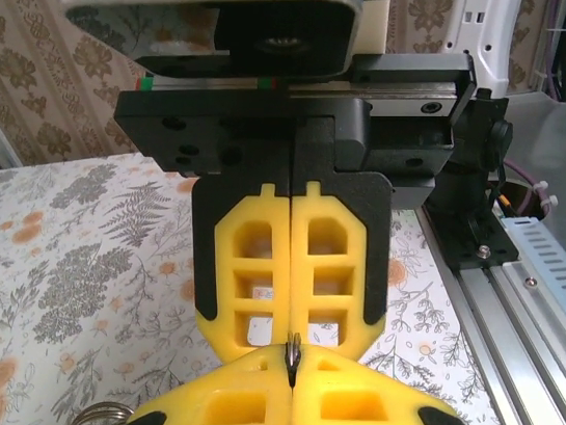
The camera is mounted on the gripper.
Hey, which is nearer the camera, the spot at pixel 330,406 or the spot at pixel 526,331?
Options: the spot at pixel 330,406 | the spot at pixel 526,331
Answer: the spot at pixel 330,406
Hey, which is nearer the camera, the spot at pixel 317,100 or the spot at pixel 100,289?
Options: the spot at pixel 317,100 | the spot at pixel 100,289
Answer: the spot at pixel 317,100
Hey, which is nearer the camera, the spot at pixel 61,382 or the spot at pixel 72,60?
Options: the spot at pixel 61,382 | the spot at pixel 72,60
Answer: the spot at pixel 61,382
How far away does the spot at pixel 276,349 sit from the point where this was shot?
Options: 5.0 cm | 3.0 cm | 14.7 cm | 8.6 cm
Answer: 8.6 cm
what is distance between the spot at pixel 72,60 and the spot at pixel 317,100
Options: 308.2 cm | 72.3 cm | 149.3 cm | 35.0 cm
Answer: 72.3 cm
